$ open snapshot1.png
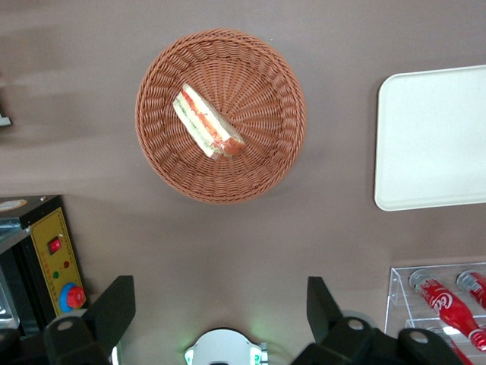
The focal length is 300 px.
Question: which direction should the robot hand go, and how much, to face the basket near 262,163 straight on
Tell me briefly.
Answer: Approximately 4.8 cm to the right and 2.8 cm up.

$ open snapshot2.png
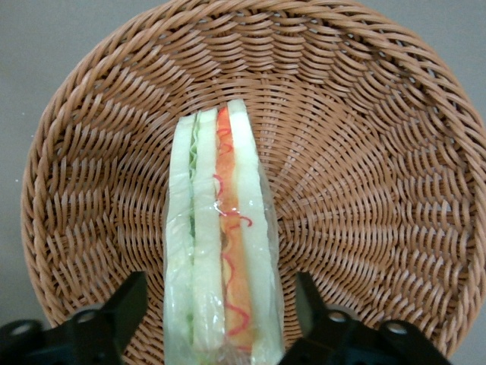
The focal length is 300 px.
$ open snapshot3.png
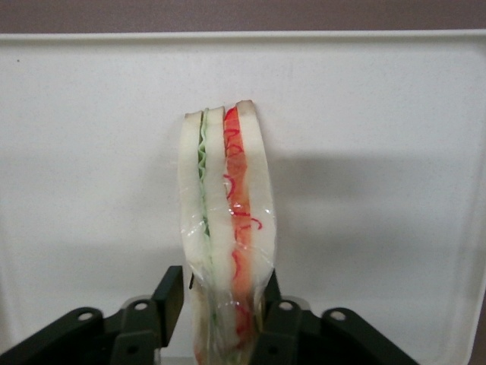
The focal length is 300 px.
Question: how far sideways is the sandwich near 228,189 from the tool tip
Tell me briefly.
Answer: Looks like 0.4 cm to the right.

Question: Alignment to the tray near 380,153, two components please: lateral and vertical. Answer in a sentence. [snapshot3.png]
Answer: Go 10.5 cm to the right and 6.8 cm up.

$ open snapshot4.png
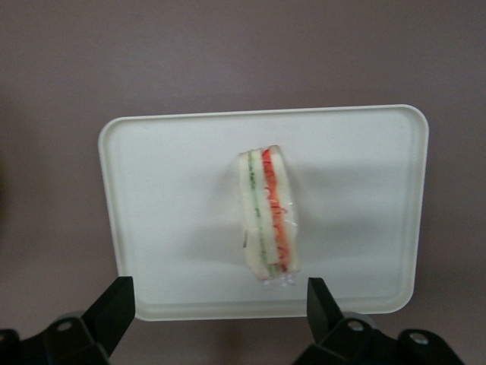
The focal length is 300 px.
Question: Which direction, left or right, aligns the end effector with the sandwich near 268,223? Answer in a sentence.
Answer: Pretty sure it's right.

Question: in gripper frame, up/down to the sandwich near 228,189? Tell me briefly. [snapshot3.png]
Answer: Estimate: 5.3 cm up.

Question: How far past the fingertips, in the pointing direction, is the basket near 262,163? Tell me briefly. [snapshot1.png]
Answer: Approximately 41.0 cm.

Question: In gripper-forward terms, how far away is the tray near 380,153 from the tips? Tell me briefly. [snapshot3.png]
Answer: Around 4.9 cm to go.

